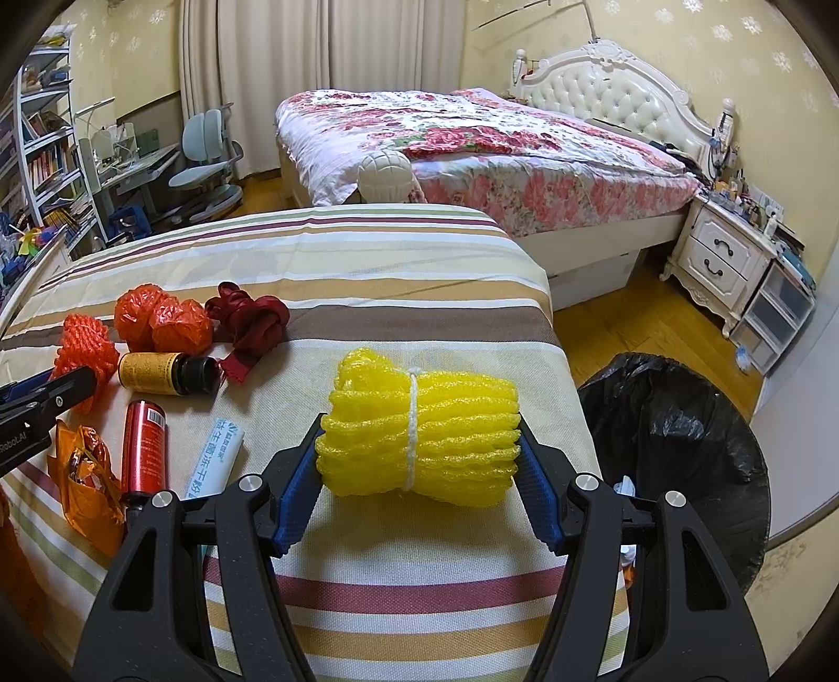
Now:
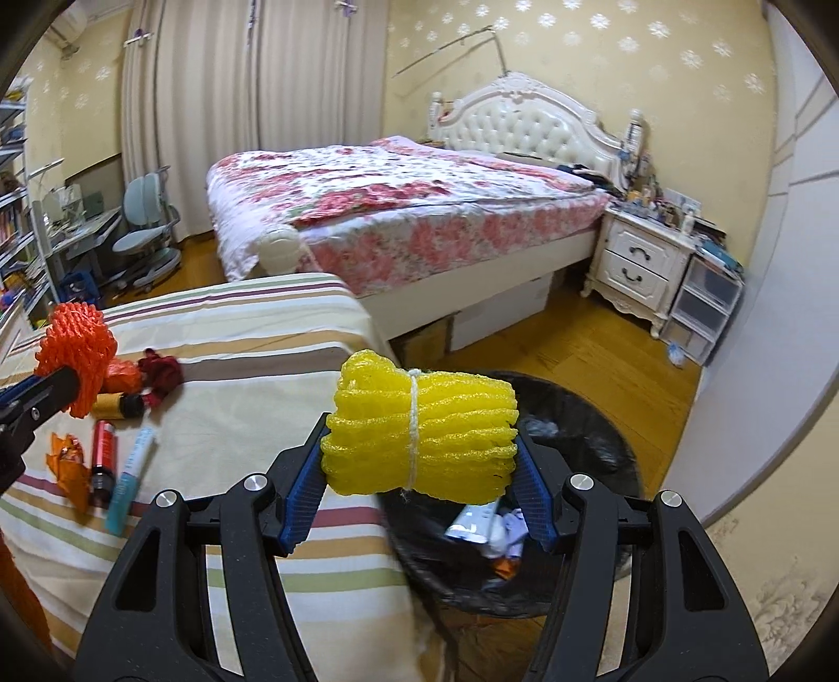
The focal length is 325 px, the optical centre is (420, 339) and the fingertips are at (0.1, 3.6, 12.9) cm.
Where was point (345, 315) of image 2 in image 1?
[522, 263]
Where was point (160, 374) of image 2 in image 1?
[252, 329]
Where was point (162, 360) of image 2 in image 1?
[253, 303]
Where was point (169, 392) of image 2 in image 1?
[264, 356]
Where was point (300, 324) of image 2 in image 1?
[465, 268]
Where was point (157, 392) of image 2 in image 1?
[242, 355]
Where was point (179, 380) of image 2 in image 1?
[282, 336]
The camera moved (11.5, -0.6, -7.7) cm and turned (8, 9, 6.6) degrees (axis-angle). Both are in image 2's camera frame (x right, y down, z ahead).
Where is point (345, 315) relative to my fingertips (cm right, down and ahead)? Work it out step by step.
Match in image 1: (522, 263)
Lens distortion: small
Without the rotation = (522, 263) rotated by (-8, -9, -6.6) degrees = (460, 304)
Shift in x = 460 − 345 = 115 px
Pixels from centre = 460 − 420 = 40 px
Depth = (focal length × move right − pixels from centre × move ahead) / shift = (325 × 11.5 − 40 × (-7.7)) / 115 = (3737.5 − (-308)) / 115 = 4045.5 / 115 = 35.2 cm
Right of the camera ≈ -8.3 cm
Down from the camera ≈ -2.7 cm
Offset = (right, down, depth) − fingertips = (-8.3, -2.7, 35.2) − (0.1, 3.6, 12.9) = (-8.4, -6.3, 22.3) cm
Between the fingers? no
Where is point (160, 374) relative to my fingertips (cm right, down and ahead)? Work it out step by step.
Match in image 1: (252, 329)
Lens distortion: too large to triangulate
Depth by eye ≈ 20.7 cm
Right of the camera ≈ -22.0 cm
Down from the camera ≈ 3.0 cm
Offset = (right, down, depth) − fingertips = (-22.0, 3.0, 20.7) − (0.1, 3.6, 12.9) = (-22.1, -0.6, 7.8) cm
Between the fingers? no
